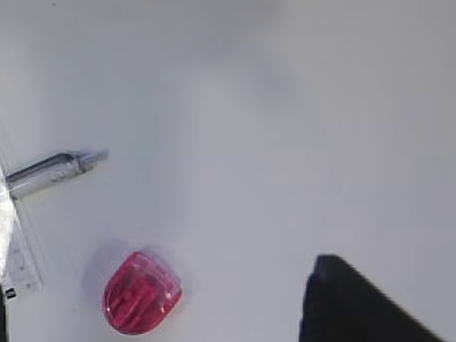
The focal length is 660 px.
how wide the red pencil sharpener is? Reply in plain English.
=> My estimate is 4.6 cm.
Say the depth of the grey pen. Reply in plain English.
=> The grey pen sits about 37.9 cm away.
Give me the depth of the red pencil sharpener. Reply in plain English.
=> It's about 36.5 cm away.
